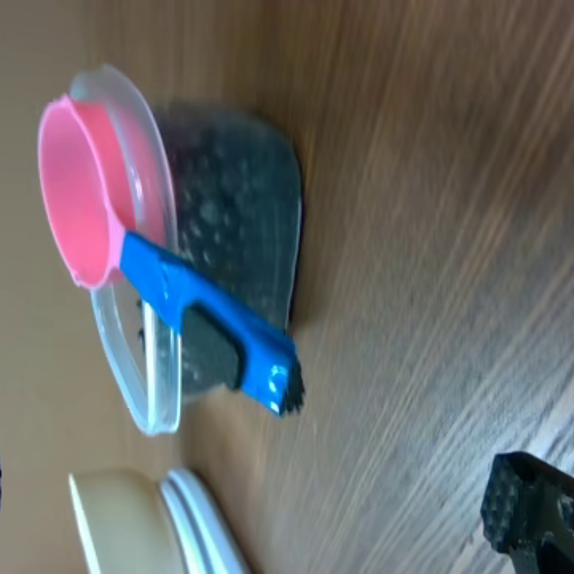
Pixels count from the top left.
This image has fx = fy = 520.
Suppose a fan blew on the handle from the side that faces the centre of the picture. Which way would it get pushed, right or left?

Left

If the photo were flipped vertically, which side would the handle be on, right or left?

Left

